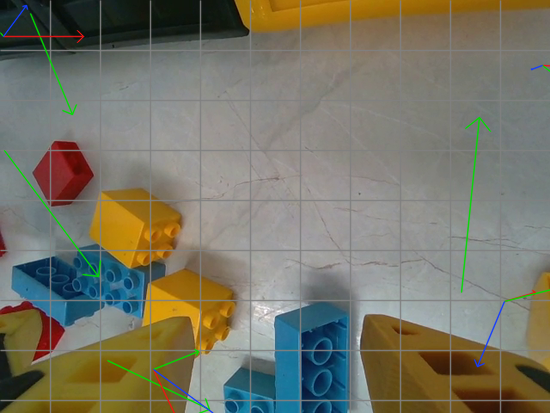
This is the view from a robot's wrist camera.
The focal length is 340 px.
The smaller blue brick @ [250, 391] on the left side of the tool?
Yes
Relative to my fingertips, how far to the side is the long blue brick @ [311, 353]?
0.017 m to the right
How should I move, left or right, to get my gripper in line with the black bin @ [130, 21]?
Left
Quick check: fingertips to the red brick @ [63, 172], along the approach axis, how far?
Approx. 0.154 m
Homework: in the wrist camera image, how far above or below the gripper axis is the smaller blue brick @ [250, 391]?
0.099 m down
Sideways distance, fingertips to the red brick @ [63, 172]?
0.149 m to the left
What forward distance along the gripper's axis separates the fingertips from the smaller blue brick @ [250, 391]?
Approx. 0.053 m
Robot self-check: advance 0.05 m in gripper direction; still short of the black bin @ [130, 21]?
Yes
